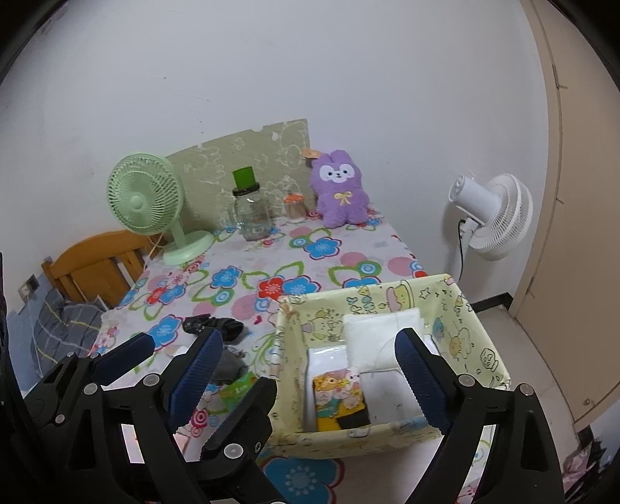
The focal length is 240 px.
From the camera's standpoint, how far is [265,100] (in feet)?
1.761

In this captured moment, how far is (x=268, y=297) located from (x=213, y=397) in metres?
0.198

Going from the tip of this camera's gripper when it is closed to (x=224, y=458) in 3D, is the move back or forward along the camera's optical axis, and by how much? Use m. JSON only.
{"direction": "back", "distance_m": 0.073}

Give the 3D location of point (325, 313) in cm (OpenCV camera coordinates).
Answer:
(1.9, 5.3, 26.0)

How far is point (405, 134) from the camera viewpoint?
0.600 metres

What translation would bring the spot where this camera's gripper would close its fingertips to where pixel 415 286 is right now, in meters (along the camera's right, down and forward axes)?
(0.118, -0.014, 0.116)

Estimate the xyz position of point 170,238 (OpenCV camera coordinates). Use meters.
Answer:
(-0.488, -0.098, 0.743)

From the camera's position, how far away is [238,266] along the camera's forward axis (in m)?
0.518

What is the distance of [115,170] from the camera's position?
0.393 metres

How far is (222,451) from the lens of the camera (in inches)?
2.34

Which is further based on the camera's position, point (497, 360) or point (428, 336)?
point (428, 336)

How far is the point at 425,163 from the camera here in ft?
2.133

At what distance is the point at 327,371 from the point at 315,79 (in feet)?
2.233

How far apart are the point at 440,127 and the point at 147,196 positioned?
84.6cm

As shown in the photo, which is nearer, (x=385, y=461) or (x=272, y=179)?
(x=385, y=461)

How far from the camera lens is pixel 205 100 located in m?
0.515

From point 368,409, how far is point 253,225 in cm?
49.8

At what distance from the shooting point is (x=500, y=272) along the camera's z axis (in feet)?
3.070

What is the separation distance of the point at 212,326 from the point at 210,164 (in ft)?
1.676

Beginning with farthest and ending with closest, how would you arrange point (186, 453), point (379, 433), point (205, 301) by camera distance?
point (205, 301) > point (186, 453) > point (379, 433)

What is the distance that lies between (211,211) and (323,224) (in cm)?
36.9

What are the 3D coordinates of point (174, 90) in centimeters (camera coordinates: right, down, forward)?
(-39.1, -51.4, 47.6)

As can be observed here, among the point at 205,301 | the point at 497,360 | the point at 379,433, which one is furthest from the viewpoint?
the point at 205,301

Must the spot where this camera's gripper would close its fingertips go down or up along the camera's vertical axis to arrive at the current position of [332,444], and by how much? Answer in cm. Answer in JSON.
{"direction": "down", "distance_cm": 8.3}

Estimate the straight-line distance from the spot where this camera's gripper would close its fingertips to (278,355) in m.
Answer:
0.082

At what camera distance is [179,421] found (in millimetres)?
63

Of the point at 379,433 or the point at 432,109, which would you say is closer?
the point at 379,433
